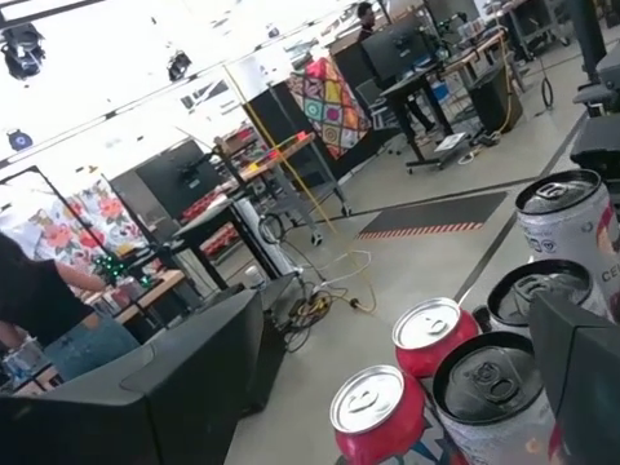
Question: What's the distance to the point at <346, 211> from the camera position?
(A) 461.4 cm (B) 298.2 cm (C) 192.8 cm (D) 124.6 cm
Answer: A

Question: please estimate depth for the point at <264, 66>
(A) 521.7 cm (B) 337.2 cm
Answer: A

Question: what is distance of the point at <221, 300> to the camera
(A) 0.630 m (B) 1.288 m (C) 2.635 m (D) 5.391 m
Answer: C

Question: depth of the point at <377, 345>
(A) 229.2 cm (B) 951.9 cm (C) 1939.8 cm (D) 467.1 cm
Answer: A

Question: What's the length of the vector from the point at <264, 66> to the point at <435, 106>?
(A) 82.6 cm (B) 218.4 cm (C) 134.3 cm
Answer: B

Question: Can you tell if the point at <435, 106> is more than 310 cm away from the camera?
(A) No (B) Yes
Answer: B

